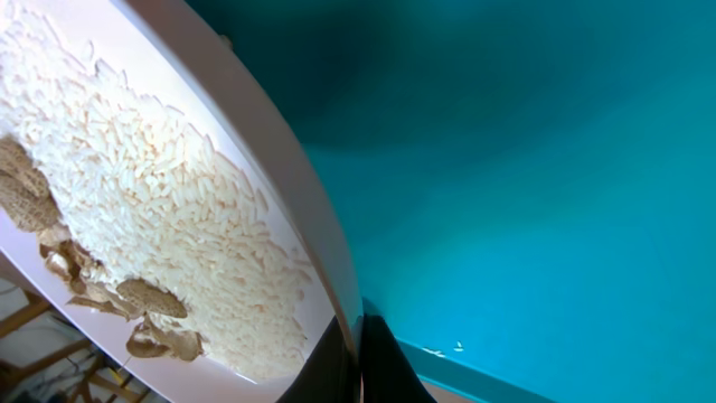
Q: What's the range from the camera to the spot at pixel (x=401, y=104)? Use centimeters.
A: Close to 19cm.
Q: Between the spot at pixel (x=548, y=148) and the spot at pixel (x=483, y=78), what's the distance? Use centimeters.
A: ~5cm
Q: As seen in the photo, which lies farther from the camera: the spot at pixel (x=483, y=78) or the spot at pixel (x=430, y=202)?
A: The spot at pixel (x=430, y=202), it's more distant.
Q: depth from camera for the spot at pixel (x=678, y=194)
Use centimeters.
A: Looks like 17cm.
